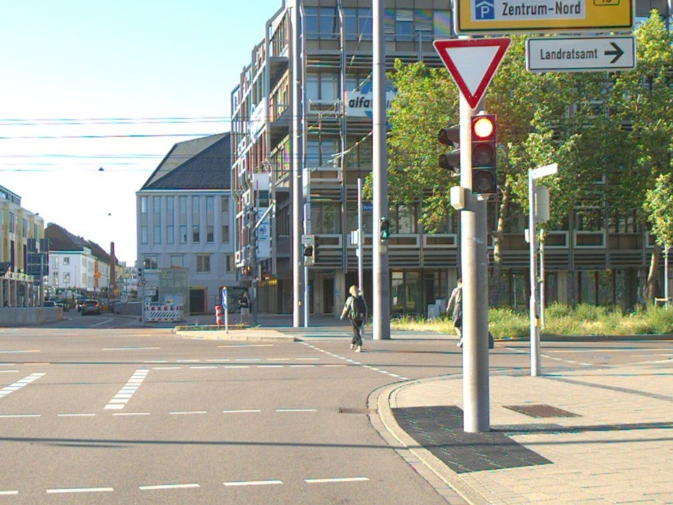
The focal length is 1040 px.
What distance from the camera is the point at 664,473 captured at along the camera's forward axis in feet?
27.9

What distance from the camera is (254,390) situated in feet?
51.6

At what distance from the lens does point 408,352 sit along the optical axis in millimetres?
24890

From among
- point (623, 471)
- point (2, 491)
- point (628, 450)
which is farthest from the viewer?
point (628, 450)

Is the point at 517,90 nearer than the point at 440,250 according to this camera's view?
Yes

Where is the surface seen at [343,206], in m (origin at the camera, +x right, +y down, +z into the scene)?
(0.42, -2.77, 66.15)

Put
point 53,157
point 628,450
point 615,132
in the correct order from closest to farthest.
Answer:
point 628,450, point 53,157, point 615,132

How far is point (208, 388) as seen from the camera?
16238mm

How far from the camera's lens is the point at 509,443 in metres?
10.4

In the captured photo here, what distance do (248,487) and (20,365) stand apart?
14.2 meters

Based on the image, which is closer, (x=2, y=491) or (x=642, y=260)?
(x=2, y=491)

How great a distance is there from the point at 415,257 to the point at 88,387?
170 feet

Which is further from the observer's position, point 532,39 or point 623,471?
point 532,39

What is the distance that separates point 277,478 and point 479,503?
1.75 metres

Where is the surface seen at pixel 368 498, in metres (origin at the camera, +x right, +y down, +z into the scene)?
(0.24, 1.74, 7.69)

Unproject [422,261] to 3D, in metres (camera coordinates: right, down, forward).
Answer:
(5.45, 0.55, 67.20)

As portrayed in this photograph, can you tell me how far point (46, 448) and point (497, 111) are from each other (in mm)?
49874

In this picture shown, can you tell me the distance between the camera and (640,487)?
801 centimetres

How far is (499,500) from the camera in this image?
25.6 feet

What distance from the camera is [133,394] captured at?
15.1m

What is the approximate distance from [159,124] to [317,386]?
63.0ft

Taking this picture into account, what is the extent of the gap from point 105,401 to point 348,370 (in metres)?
6.56

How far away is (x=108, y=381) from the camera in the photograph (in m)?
17.4
